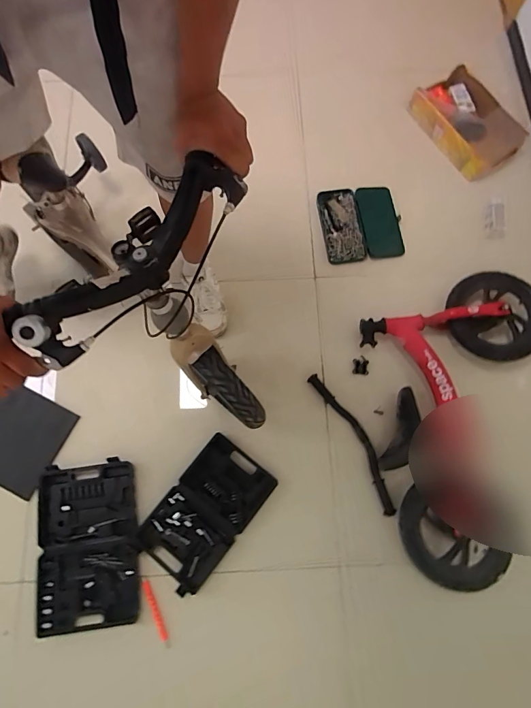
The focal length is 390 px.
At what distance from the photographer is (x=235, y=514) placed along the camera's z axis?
99.3 centimetres

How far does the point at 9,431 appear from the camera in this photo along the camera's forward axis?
109.7 centimetres

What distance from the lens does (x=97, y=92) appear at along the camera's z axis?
1.719ft

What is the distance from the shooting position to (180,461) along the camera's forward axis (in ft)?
3.354

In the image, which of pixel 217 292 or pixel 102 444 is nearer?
pixel 102 444

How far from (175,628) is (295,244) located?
1093 millimetres

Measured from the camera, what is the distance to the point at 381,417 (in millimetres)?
1068

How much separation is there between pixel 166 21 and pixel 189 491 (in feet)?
3.042

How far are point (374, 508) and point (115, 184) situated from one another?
1235mm

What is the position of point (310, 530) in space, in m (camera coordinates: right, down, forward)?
(0.117, 0.465, 1.021)

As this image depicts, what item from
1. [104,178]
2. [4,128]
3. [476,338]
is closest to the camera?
[4,128]

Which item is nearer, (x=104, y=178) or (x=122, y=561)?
(x=122, y=561)

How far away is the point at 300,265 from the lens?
119.7 centimetres

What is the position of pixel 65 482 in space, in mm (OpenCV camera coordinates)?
(-521, 333, 1009)

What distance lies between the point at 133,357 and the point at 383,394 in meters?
0.702

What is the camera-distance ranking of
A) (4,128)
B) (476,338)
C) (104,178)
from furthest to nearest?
(104,178)
(476,338)
(4,128)

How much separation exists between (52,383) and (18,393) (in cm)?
12.3

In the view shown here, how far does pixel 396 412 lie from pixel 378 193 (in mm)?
687

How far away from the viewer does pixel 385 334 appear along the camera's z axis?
109.1 cm

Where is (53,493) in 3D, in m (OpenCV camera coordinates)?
(-0.545, 0.358, 0.997)

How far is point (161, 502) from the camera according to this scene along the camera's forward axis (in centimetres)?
100.2

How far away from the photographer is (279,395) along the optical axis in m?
1.137
